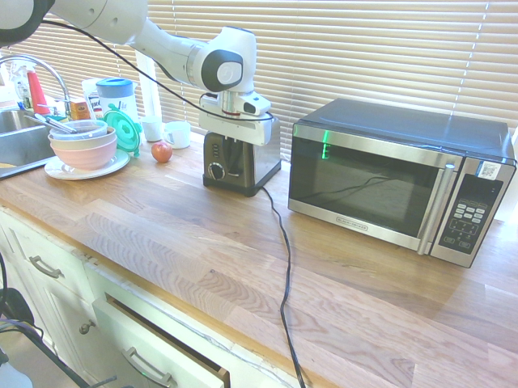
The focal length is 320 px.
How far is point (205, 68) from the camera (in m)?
0.62
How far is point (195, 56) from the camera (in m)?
0.63
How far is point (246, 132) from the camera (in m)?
0.78
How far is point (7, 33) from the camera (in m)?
0.32
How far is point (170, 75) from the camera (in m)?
0.71
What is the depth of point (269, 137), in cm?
77.2
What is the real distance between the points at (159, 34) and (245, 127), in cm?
26.7
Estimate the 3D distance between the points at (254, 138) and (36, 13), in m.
0.50
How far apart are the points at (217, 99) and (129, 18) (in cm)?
34.7
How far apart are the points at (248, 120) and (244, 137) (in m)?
0.04
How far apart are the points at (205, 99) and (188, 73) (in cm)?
16.1
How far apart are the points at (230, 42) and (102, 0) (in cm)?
27.5
